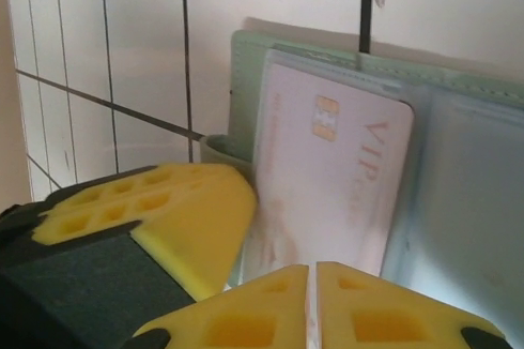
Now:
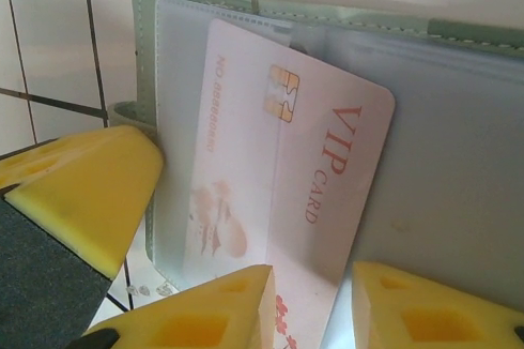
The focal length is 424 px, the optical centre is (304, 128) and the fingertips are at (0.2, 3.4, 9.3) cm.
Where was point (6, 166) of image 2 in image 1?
[117, 193]
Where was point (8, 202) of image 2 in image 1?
[133, 239]
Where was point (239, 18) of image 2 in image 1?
[342, 74]
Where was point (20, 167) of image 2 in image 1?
[132, 198]
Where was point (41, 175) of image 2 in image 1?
[158, 213]
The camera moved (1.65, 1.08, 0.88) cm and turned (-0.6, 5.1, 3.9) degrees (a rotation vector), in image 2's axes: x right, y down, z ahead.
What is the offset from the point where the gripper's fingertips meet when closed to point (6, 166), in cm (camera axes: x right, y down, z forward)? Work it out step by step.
Same point in image 1: (117, 193)
Lens distortion: small
Without the rotation = (117, 193) rotated by (0.6, -5.1, -3.9) degrees = (75, 206)
Parallax in x = 75 - 6 = 69 px
Pixels from centre = 75 - 304 = -229 px
Depth = (focal length * move right - pixels from centre * move ahead) / parallax = (424 * 1.65 - (-229) * 0.88) / 69 = (699.6 - (-201.52)) / 69 = 901.12 / 69 = 13.1 cm
Right of the camera = (x - centre x) * depth / focal length = (6 - 304) * 13.1 / 424 = -9.2 cm
Down from the camera = (y - centre y) * depth / focal length = (166 - 128) * 13.1 / 424 = 1.2 cm
Offset = (right, down, depth) - fingertips = (-9.2, 1.2, 13.1) - (0.2, 3.4, 9.3) = (-9.4, -2.2, 3.8) cm
If I closed now, would that point be between the fingertips? no
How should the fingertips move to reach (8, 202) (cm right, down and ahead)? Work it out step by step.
Same point in image 1: (133, 239)
Lens distortion: small
Without the rotation = (133, 239) rotated by (0.6, -5.1, -3.9) degrees = (96, 252)
Parallax in x = 96 - 8 = 88 px
Pixels from centre = 96 - 304 = -208 px
Depth = (focal length * move right - pixels from centre * move ahead) / parallax = (424 * 1.65 - (-208) * 0.88) / 88 = (699.6 - (-183.04)) / 88 = 882.64 / 88 = 10.0 cm
Right of the camera = (x - centre x) * depth / focal length = (8 - 304) * 10.0 / 424 = -7.0 cm
Down from the camera = (y - centre y) * depth / focal length = (202 - 128) * 10.0 / 424 = 1.7 cm
Offset = (right, down, depth) - fingertips = (-7.0, 1.7, 10.0) - (0.2, 3.4, 9.3) = (-7.2, -1.7, 0.7) cm
If I closed now, would that point be between the fingertips? no
